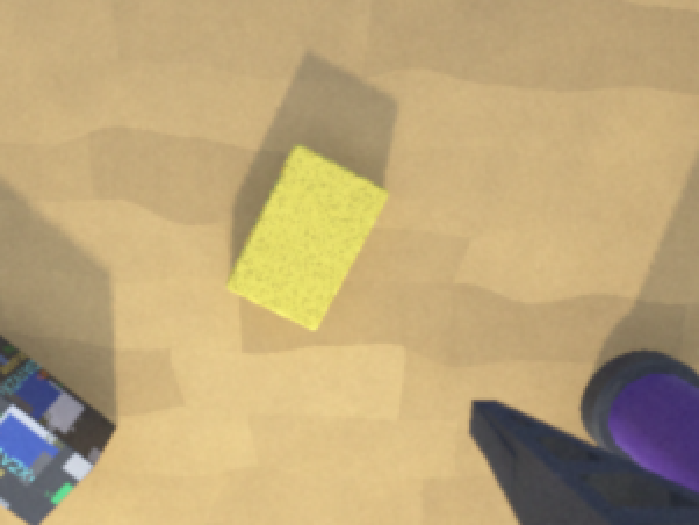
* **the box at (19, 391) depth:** 0.339 m.
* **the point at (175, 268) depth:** 0.377 m.
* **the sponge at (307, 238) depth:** 0.362 m.
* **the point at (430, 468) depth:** 0.442 m.
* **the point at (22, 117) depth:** 0.339 m.
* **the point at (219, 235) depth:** 0.377 m.
